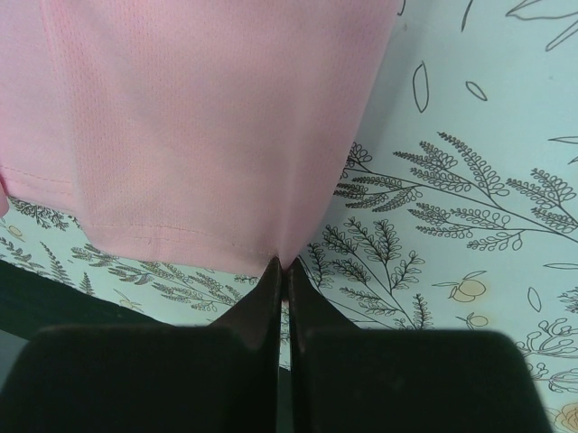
Seen from the camera, pixel 69,87 lies at a depth of 12 cm.
The image puts pixel 303,309 at a depth of 9 cm.
A straight line from pixel 303,309 to pixel 69,87 would be 11 cm long.
